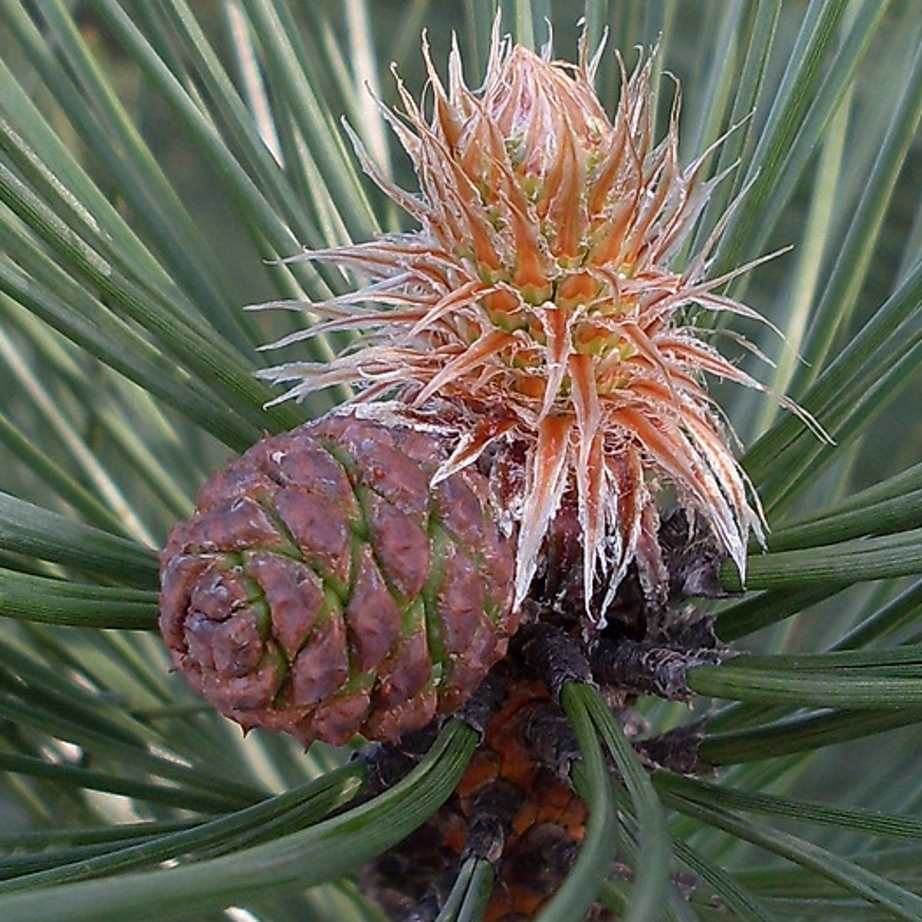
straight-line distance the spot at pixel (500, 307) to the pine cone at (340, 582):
2 cm.
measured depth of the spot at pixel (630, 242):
14 cm.
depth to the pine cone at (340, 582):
13 cm.
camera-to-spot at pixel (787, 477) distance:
16 cm.
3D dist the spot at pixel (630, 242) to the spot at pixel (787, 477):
2 cm.
